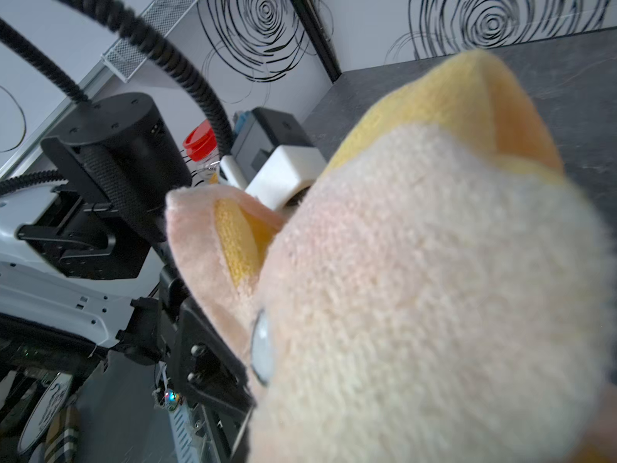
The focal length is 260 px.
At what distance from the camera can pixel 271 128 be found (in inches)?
4.66

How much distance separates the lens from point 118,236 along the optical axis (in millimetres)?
205

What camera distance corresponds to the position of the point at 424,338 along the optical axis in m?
0.045

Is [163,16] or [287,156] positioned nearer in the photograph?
[287,156]

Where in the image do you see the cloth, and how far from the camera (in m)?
(434,280), 0.046 m

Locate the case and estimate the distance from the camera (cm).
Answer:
(45, 404), 69.0 cm

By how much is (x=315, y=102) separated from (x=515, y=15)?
50.2 centimetres

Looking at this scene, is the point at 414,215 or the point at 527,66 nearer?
the point at 414,215

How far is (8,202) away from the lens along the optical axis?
0.209 metres

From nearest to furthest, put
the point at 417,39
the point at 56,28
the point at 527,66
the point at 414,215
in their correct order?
1. the point at 414,215
2. the point at 527,66
3. the point at 56,28
4. the point at 417,39

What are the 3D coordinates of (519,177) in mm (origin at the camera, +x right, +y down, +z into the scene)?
(41, -10, 52)

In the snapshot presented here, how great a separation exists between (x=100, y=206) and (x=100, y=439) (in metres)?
0.598

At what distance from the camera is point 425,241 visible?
4.7cm

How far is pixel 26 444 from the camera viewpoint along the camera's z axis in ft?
2.019

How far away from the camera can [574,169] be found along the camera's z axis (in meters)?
0.312

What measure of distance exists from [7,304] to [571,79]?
786mm

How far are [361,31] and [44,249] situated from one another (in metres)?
0.785

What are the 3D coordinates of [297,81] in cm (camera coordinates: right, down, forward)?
(-3.7, -42.4, 78.2)

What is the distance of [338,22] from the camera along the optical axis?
0.716 metres
